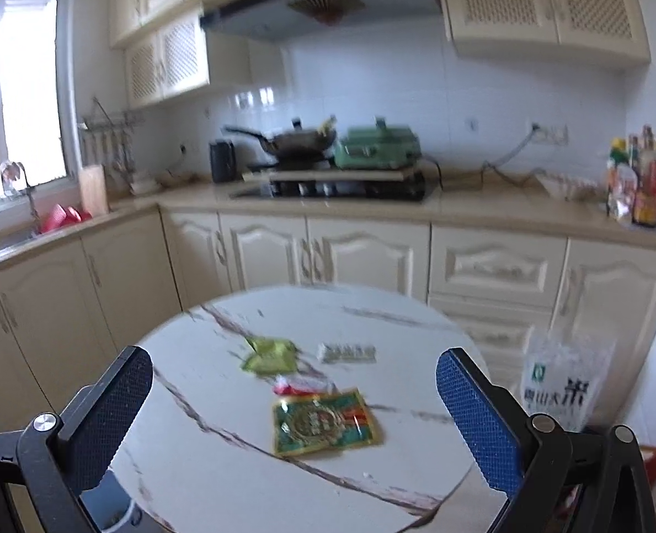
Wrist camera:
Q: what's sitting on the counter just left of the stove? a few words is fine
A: a black kettle or jug
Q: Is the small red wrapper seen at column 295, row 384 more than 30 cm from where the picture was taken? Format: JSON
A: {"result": true}
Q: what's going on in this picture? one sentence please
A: a two-fingered gripper is facing a round marble-look table with a few wrappers and packets on it, in a kitchen with cream cabinets.
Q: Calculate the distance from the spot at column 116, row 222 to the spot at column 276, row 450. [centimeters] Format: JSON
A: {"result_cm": 134.8}
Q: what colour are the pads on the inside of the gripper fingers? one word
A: blue
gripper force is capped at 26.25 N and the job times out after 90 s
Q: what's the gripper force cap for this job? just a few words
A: 26.25 N
